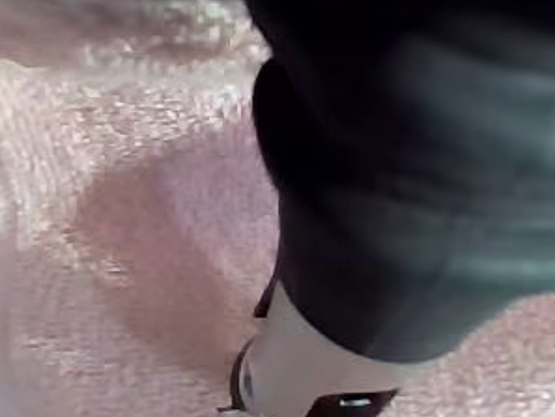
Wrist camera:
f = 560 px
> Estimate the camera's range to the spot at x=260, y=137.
That's 7.4 cm.
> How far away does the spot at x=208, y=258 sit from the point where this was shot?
The depth is 13.5 cm.
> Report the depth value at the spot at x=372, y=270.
Depth: 7.0 cm.
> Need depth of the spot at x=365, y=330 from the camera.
About 8.0 cm.
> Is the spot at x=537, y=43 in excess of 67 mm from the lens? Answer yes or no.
No
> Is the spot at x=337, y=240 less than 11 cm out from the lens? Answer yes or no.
Yes
